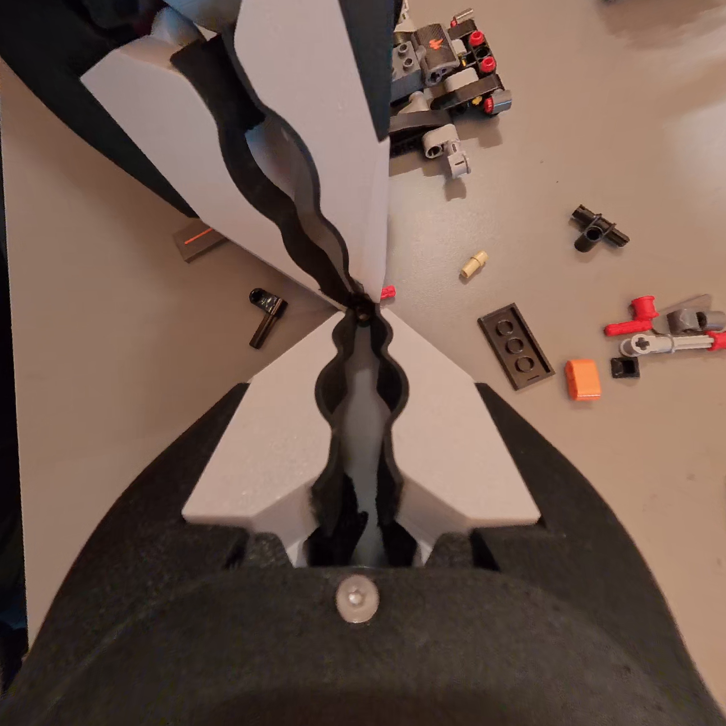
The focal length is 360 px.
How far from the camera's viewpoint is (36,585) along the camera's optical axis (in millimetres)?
148

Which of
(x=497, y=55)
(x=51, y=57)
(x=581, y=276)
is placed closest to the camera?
(x=51, y=57)

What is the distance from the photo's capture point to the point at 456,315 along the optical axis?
151 millimetres

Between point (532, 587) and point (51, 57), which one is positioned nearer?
point (532, 587)

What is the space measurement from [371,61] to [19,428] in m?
0.20

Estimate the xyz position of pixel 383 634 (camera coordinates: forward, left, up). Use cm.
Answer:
(4.8, -0.3, -3.4)

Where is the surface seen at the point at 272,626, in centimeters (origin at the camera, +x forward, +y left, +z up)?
(4.8, 1.1, -3.3)

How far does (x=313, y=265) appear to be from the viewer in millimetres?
128

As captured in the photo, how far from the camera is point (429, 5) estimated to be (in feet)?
0.60

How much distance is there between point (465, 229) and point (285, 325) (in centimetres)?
9.0

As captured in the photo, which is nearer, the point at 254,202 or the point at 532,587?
the point at 532,587

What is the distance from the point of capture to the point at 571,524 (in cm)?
6.4

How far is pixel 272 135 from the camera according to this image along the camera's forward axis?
5.33 inches

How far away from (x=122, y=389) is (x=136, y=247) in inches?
2.72

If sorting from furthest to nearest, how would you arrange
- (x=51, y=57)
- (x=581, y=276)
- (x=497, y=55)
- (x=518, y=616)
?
(x=497, y=55)
(x=581, y=276)
(x=51, y=57)
(x=518, y=616)

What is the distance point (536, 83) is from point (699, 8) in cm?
8.5

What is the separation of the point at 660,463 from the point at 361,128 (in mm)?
150

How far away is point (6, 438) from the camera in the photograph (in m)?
0.20

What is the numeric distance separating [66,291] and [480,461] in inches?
7.93

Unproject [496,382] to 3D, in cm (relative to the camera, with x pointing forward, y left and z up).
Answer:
(14.4, -5.3, -0.7)

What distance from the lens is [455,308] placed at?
15.2 centimetres

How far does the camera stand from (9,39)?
78 millimetres

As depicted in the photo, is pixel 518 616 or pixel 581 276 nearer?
pixel 518 616
